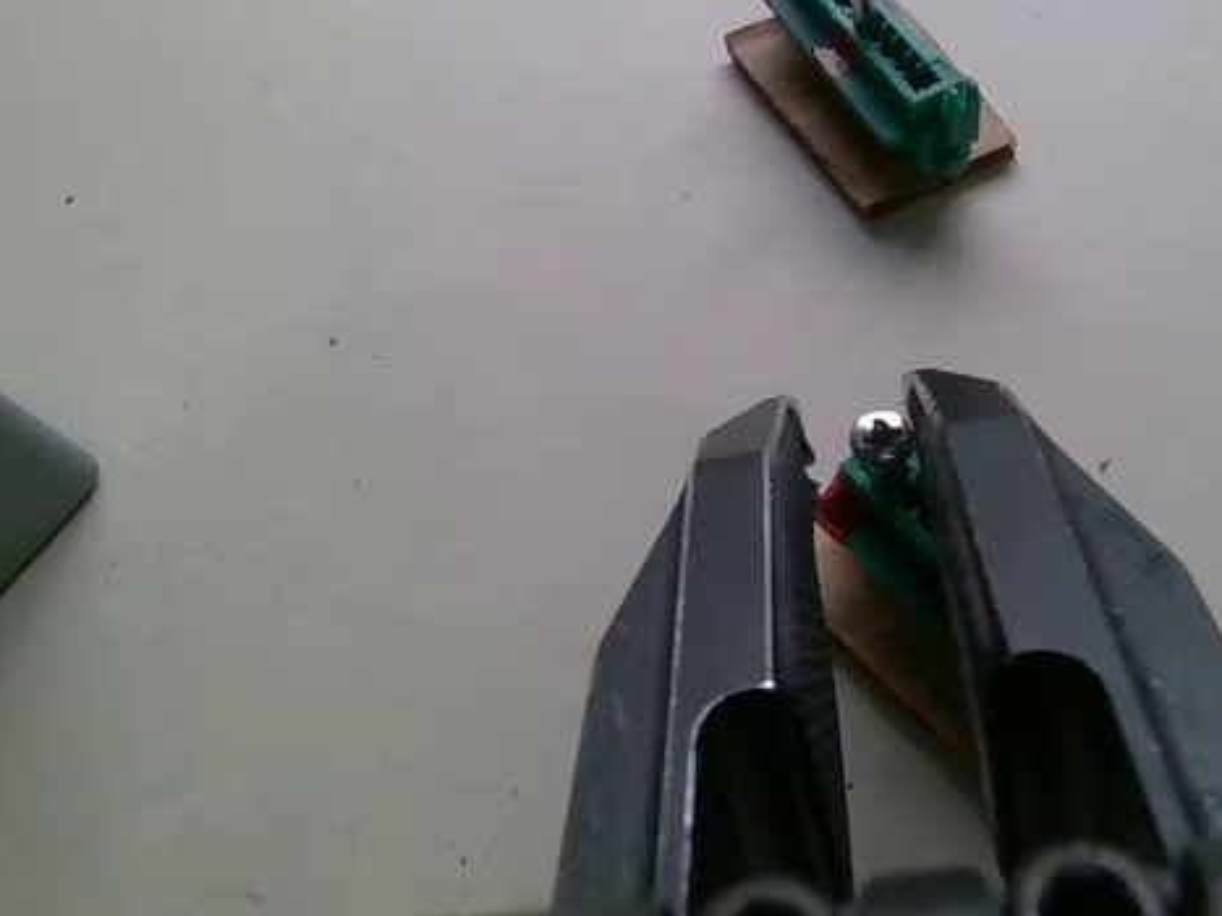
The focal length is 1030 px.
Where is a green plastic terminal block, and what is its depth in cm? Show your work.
Location: (896, 79)
Edges: (836, 86), (907, 16)
Size in the image = √((907 - 836)² + (86 - 16)²) = 100 px
Real size ≈ 1.3 cm
Distance = focal length × real size / size in the image = 1030 × 1.3 / 100 = 13.4 cm
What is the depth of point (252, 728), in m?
0.11
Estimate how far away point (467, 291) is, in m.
0.14
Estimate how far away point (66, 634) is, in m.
0.11
